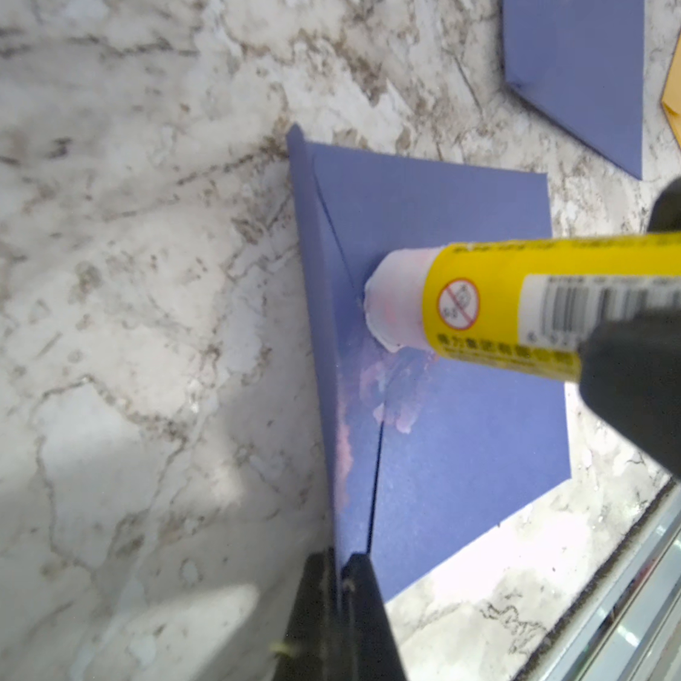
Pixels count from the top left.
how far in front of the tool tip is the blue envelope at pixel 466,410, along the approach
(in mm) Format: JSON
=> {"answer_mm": 37}
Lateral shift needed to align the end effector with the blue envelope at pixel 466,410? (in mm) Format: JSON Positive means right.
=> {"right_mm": 41}
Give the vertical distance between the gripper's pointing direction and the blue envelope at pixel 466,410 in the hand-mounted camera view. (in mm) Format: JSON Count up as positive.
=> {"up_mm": 16}
